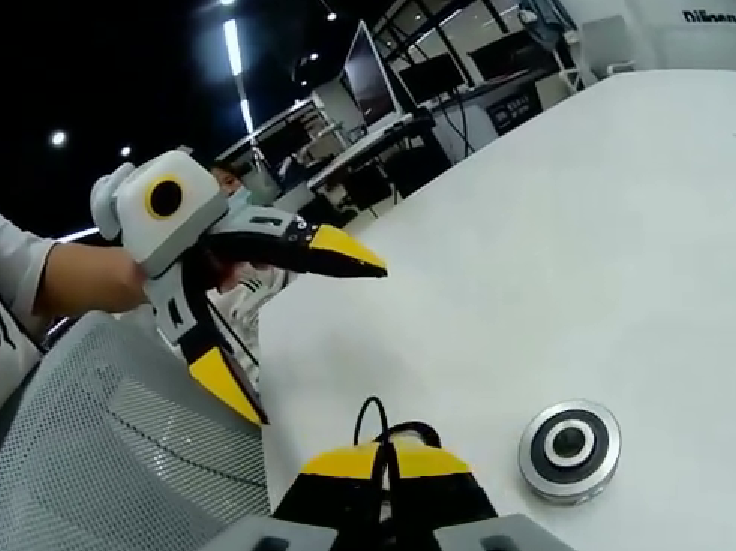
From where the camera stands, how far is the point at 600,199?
22.2 cm

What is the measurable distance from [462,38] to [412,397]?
416.7cm

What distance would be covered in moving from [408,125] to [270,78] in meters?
4.256

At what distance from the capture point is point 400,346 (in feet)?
0.746

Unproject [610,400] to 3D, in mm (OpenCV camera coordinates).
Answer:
(109, 55, 104)

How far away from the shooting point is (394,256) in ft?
1.194

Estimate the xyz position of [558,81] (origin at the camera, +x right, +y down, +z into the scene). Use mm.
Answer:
(1327, -1398, 1635)

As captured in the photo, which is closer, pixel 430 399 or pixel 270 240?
pixel 430 399

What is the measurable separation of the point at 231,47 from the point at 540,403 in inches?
137.52

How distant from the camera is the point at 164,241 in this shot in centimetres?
17.3

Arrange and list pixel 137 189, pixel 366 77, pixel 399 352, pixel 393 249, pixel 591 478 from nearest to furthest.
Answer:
pixel 591 478
pixel 137 189
pixel 399 352
pixel 393 249
pixel 366 77

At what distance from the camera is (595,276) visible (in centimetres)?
16.7

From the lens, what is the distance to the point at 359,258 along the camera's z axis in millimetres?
183

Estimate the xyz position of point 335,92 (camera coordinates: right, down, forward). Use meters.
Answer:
(-0.534, -2.947, 4.466)

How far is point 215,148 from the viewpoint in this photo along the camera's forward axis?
14.431 feet

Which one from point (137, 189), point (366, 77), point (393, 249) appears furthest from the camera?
point (366, 77)

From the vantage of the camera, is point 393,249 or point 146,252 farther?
point 393,249

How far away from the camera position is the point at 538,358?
0.490ft

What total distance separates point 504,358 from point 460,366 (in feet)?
0.090

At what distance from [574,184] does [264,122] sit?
205.83 inches

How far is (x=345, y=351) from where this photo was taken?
10.34 inches

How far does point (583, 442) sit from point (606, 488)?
26mm

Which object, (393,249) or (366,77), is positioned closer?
(393,249)
